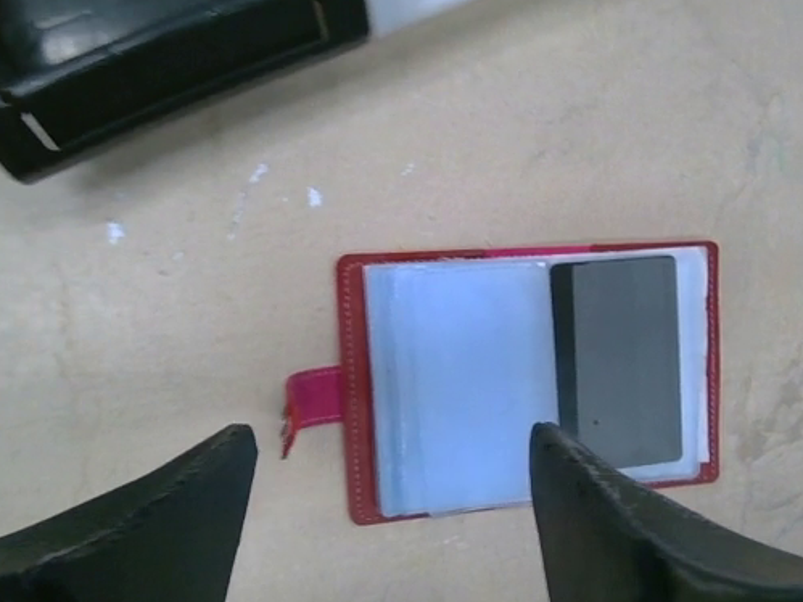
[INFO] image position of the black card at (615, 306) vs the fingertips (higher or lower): higher
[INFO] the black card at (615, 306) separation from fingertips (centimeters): 13.6
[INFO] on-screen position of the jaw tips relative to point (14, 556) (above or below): above
